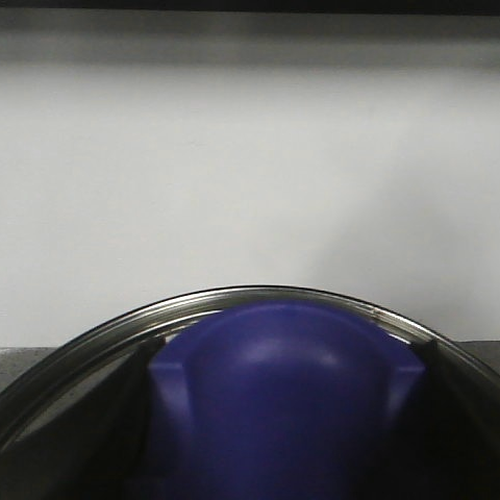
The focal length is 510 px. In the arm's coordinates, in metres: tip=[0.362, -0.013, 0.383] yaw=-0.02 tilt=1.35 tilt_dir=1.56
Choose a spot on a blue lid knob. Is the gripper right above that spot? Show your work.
Blue lid knob: pixel (285, 396)
Spot straight below the gripper: (289, 375)
Offset right in the image ≈ -0.001 m
Offset up in the image ≈ -0.007 m
Image right, in the arm's axes = (cos(yaw), sin(yaw)) = (cos(-0.02), sin(-0.02)) = (1.000, -0.020)
Image up, in the arm's axes = (-sin(yaw), cos(yaw)) = (0.020, 1.000)
Move = offset right × image right + offset up × image up = -0.001 × (1.000, -0.020) + (-0.007) × (0.020, 1.000) = (-0.001, -0.007) m
Goal = tip + move = (0.362, -0.013) + (-0.001, -0.007) = (0.361, -0.020) m
Length of the move = √((-0.001)² + (-0.007)²) = 0.007 m
Lined up (within 0.02 m)? 0.007 < 0.02, so yes
